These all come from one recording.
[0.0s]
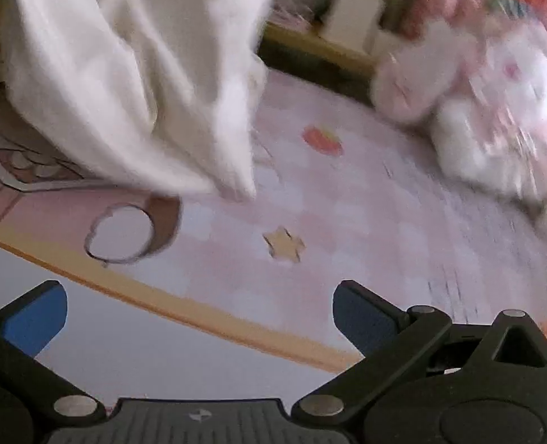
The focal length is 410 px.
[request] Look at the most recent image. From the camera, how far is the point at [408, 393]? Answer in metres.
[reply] 0.062 meters.
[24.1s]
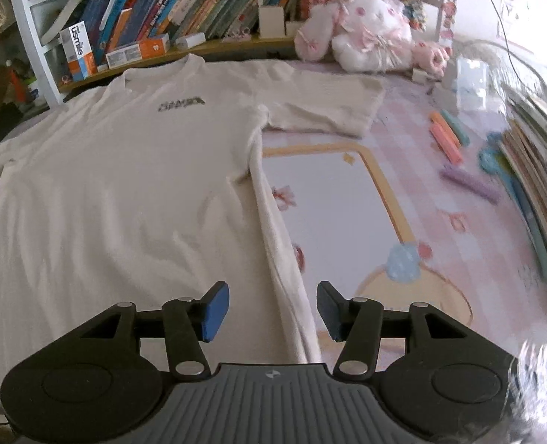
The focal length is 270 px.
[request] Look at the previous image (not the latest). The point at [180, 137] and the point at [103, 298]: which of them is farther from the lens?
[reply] The point at [180, 137].
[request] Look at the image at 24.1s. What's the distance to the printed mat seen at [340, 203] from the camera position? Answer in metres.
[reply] 0.242 meters.
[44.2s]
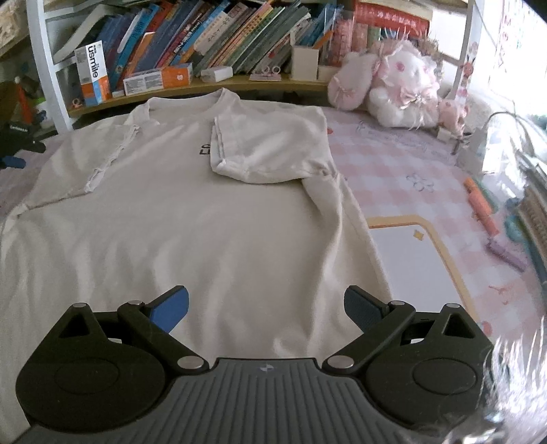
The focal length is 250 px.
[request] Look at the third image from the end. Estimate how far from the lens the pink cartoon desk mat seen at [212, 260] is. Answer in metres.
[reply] 0.230 meters.
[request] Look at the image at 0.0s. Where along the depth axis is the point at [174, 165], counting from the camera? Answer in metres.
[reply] 0.248 meters.
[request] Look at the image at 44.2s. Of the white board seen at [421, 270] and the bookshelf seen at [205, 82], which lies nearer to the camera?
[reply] The white board.
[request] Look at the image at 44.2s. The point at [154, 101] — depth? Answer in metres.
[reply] 0.429 meters.
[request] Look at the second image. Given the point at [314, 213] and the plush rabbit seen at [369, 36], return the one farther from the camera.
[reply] The plush rabbit seen at [369, 36].
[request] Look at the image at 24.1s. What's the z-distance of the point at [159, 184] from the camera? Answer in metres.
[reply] 0.268 meters.
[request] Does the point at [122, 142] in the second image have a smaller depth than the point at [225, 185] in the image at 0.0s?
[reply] No.
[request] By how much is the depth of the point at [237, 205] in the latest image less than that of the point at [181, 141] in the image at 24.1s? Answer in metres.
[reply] 0.059 meters.
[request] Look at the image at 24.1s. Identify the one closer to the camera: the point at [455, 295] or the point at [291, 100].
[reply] The point at [455, 295].
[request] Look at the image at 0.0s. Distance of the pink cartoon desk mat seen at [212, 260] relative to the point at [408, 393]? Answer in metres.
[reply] 0.178 meters.
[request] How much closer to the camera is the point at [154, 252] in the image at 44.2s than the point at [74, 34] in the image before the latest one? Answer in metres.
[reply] 0.174 meters.
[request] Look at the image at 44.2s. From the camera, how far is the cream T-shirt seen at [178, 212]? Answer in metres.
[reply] 0.251 meters.
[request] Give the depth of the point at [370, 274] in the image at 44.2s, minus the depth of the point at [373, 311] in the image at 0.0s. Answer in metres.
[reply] 0.085 meters.
